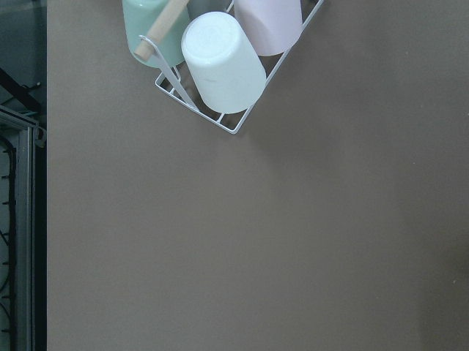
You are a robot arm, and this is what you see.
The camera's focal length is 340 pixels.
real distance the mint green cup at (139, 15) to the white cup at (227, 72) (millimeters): 103
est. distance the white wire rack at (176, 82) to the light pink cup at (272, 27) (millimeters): 114
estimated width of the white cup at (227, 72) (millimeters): 63
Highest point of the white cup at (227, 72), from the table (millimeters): 162
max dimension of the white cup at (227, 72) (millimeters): 100
